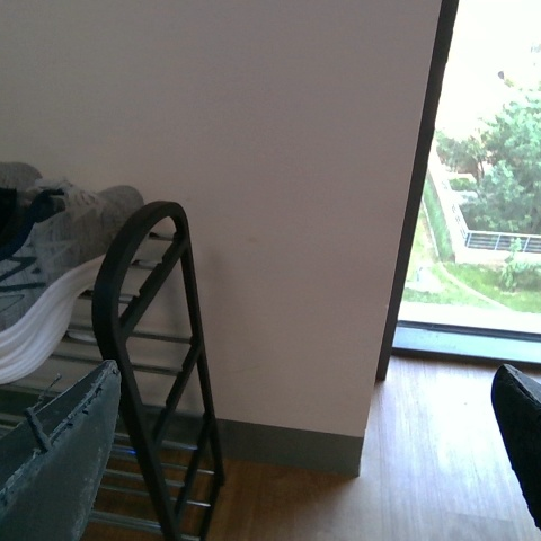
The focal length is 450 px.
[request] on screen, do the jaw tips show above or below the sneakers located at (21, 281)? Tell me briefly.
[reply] The jaw tips appear below the sneakers located at (21, 281) in the photo.
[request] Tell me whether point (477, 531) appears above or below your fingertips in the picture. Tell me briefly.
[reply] Point (477, 531) appears below the fingertips in the picture.
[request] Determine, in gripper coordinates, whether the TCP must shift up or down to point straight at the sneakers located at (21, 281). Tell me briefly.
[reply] You'd move down.
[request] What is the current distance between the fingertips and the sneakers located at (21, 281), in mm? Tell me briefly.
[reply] Close to 284mm.
